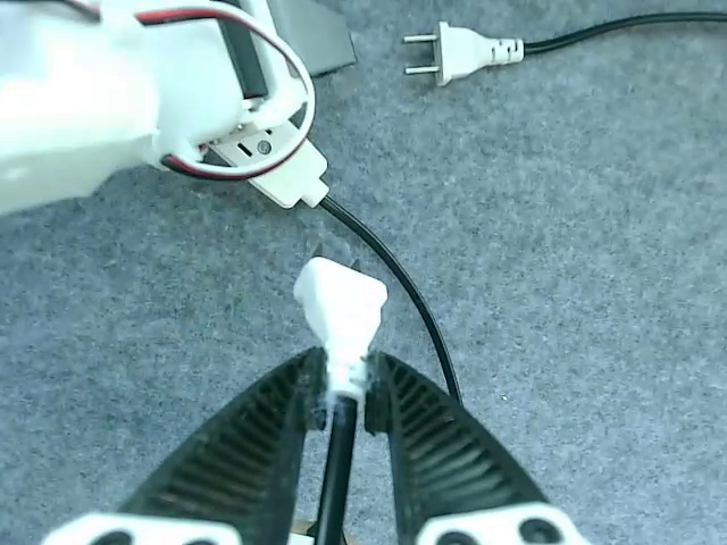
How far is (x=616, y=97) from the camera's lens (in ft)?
0.753

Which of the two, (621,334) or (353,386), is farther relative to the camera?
(621,334)

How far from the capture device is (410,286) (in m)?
0.237

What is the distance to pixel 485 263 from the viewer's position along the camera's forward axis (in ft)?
0.784

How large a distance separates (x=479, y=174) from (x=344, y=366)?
13.3cm

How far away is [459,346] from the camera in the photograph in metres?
0.246

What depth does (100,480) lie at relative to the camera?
246 mm

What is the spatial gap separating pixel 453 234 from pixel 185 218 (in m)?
0.120

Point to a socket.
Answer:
(285, 175)

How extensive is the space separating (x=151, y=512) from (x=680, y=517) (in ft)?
0.966

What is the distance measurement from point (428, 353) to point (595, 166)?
0.379ft

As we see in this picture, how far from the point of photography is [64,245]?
0.224 meters

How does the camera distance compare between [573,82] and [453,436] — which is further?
[573,82]

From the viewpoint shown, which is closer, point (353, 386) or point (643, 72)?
point (353, 386)

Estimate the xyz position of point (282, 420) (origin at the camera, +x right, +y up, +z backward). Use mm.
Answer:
(-19, -30, -104)

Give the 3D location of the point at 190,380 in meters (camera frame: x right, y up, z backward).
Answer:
(-0.086, -0.050, -0.239)

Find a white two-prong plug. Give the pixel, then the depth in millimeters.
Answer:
(339,300), 143 millimeters

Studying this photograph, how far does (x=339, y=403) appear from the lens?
0.412 feet

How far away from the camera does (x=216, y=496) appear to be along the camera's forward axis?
0.082 metres
